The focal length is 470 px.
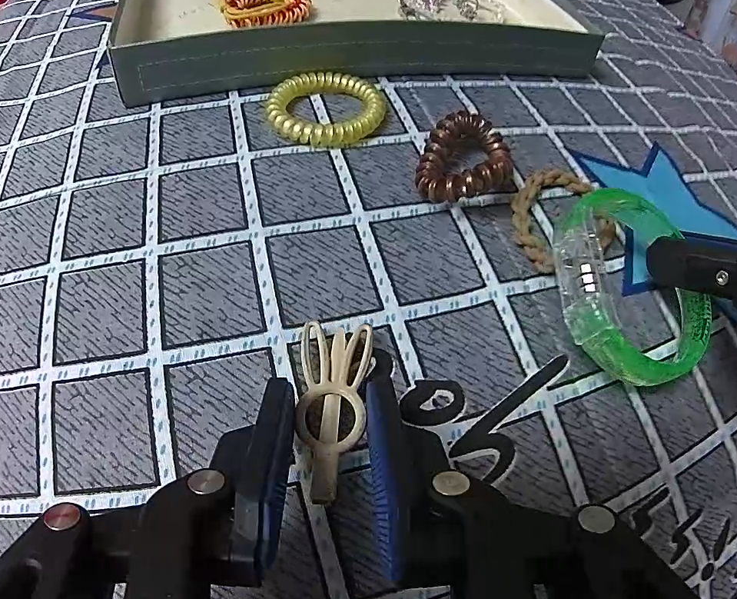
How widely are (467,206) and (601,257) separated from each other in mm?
63

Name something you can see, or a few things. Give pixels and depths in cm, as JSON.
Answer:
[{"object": "beige hair clip", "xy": [336, 361], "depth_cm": 13.3}]

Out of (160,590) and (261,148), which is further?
(261,148)

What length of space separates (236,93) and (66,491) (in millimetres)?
193

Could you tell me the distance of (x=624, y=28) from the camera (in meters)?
0.36

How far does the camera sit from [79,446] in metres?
0.12

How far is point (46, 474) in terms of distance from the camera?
4.41 inches

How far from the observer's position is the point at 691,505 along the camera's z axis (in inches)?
5.21

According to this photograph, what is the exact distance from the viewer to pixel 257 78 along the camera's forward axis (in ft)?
0.69

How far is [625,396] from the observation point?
0.15 meters

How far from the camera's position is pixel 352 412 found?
0.13 m

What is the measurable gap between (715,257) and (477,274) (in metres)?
0.09

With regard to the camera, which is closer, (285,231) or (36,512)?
(36,512)

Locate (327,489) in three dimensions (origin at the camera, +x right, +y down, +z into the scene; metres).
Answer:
(-0.010, 0.050, 0.118)

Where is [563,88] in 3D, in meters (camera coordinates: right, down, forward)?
(0.126, -0.130, 0.262)

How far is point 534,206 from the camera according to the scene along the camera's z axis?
198 millimetres

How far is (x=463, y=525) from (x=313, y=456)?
6.2 cm

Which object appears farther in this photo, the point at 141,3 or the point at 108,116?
the point at 141,3
